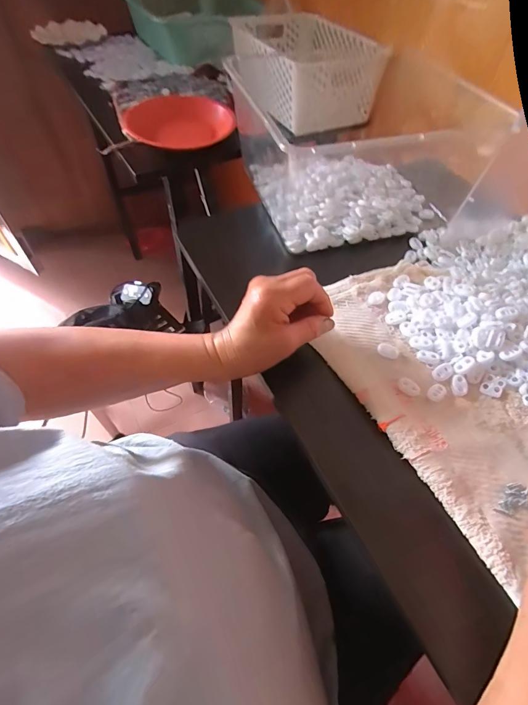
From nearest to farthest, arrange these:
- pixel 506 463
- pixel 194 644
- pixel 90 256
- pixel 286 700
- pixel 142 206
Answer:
pixel 194 644, pixel 286 700, pixel 506 463, pixel 142 206, pixel 90 256

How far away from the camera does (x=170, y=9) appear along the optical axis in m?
1.045

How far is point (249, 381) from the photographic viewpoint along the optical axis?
1134 mm

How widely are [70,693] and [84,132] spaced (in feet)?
4.679

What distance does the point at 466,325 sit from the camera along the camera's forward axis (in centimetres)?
37.1

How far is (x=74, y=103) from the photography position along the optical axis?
1048 millimetres

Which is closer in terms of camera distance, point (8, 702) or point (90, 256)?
point (8, 702)

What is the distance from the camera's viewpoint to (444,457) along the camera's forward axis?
0.985ft

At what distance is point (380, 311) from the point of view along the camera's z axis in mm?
409

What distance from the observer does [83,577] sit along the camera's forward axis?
15.8cm

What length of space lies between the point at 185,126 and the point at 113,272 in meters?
1.197

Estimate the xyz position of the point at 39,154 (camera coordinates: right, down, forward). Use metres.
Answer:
(-0.806, -0.709, 1.282)

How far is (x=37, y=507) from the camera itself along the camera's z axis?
0.165 metres

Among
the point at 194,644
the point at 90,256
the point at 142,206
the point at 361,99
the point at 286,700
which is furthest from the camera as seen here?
the point at 90,256

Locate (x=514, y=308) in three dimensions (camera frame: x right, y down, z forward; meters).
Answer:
(0.268, -0.047, 0.378)

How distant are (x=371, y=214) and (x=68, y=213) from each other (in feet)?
4.878

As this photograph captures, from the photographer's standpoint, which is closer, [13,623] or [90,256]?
[13,623]

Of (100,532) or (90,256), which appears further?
(90,256)

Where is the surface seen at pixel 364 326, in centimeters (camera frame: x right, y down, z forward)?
(11.3, -2.9, 39.7)

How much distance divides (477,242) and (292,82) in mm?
421

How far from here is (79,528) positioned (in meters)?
0.169

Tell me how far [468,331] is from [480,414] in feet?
0.291

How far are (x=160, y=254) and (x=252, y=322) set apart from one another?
1465 millimetres
